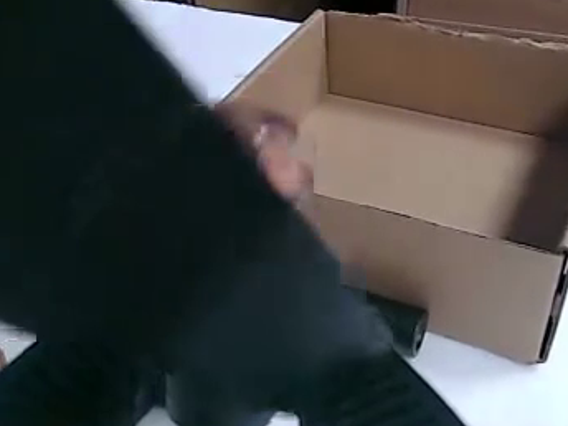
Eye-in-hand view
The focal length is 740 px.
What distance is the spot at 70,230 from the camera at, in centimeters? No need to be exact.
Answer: 7 cm.
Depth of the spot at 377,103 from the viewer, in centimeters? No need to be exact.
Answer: 41 cm.
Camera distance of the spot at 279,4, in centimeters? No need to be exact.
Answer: 140 cm.
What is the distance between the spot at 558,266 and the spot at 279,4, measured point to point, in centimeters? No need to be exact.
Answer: 123 cm.
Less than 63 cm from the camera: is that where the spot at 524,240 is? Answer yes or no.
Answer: Yes.
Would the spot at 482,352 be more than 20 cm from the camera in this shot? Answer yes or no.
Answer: Yes.
